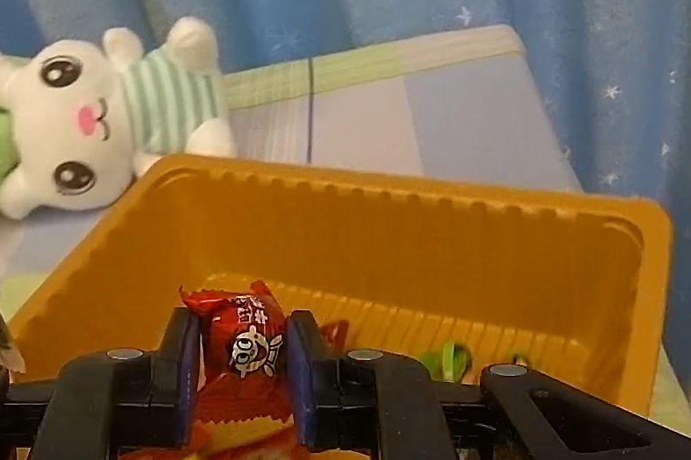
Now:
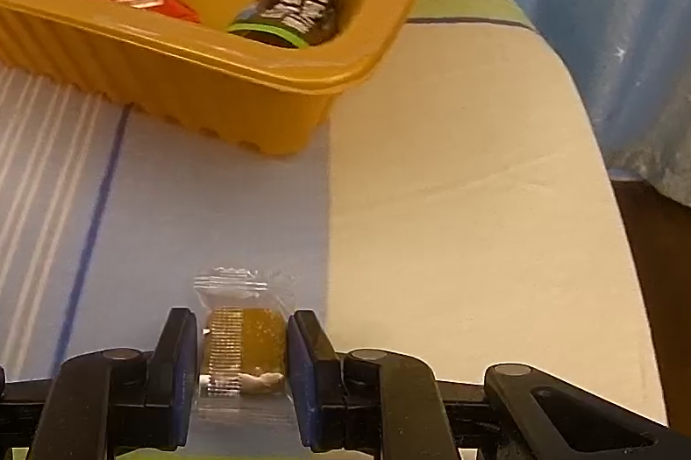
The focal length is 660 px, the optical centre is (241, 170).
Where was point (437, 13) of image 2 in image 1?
hidden
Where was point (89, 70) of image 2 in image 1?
out of view
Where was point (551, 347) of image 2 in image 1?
out of view
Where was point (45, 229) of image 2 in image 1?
out of view
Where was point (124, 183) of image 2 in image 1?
out of view
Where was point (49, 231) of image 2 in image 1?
out of view
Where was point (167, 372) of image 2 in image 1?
on the gripper
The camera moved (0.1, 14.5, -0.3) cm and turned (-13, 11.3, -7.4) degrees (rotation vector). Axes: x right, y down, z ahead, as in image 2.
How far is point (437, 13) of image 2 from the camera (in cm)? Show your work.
Match in image 1: hidden, so can't triangulate
Depth ≈ 26.8 cm
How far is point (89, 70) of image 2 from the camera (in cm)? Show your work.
Match in image 1: out of view, so can't triangulate
Depth ≈ 22.7 cm
